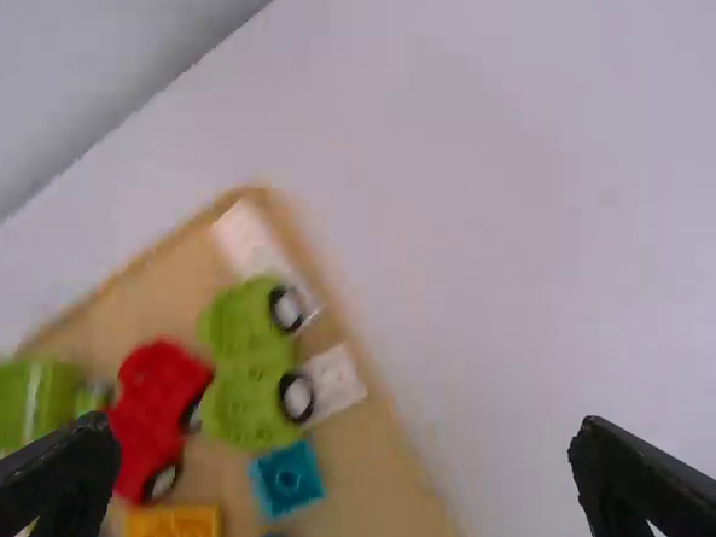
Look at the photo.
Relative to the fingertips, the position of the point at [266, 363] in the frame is higher.
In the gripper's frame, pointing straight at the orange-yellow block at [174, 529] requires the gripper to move down.
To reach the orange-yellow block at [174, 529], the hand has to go left.
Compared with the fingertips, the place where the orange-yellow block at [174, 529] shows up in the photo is lower.
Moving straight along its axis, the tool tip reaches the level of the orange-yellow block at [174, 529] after 4 inches.
